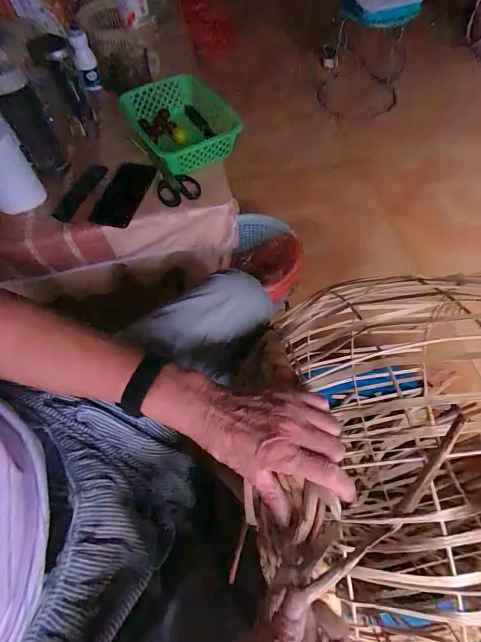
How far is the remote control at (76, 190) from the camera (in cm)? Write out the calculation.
Edge pixels: (101, 165), (58, 221)
Physical span parallel to the image plane ≈ 14.2 cm
Span in pixels = √((101 - 58)² + (221 - 165)²) = 71 px
Focal length ≈ 350 px
Depth = focal length × physical span / span in pixels = 350 × 14.2 / 71 = 70.0 cm
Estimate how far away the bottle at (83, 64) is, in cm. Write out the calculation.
Edge pixels: (75, 29), (94, 92)
Physical span parallel to the image plane ≈ 15.3 cm
Span in pixels = √((94 - 75)² + (92 - 29)²) = 66 px
Depth = focal length × physical span / span in pixels = 350 × 15.3 / 66 = 81.1 cm
